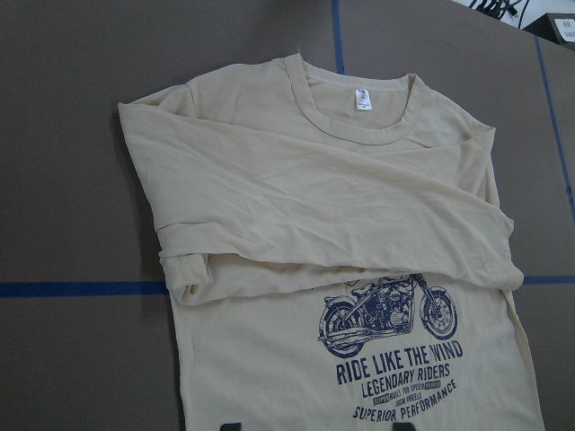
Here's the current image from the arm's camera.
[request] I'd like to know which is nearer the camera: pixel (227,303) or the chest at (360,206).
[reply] Pretty sure it's pixel (227,303).
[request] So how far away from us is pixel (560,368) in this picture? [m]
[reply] About 0.517m from the camera.
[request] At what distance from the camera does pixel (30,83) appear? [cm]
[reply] Close to 31.8cm.
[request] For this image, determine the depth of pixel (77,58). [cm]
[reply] It's 33.9cm away.
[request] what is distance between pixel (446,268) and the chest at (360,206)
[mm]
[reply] 122mm
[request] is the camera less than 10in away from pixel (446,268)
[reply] no
